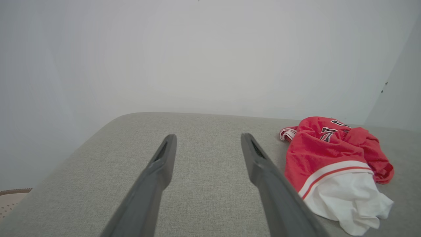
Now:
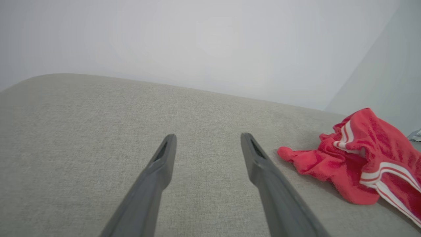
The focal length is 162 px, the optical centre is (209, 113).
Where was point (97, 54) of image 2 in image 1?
[159, 97]
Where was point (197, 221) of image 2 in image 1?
[238, 199]
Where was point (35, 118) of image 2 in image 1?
[131, 140]
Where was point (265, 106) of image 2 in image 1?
[290, 124]
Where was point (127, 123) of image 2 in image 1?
[187, 140]
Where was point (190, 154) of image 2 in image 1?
[231, 159]
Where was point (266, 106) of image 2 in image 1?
[291, 123]
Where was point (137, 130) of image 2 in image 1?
[194, 145]
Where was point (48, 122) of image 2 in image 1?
[139, 142]
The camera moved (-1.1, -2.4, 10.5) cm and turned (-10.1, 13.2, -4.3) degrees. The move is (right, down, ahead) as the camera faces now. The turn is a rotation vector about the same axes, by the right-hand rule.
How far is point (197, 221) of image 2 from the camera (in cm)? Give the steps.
Match in image 1: (238, 199)
Lens distortion: small
With the camera's turn undone = (238, 199) rotated by (10.1, -13.2, 4.3) degrees = (195, 165)
Disparity in y = 165 - 221 = -56 px
Pixels from centre = 165 - 113 = 52 px
Depth = (focal length × move down - pixels from centre × move ahead) / disparity = (162 × (-2.4) - 52 × 10.5) / (-56) = (-388.8 - 546) / (-56) = -934.8 / (-56) = 16.7 cm
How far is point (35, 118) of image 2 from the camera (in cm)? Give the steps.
Match in image 1: (131, 140)
Lens distortion: too large to triangulate
Depth by eye ≈ 22.7 cm
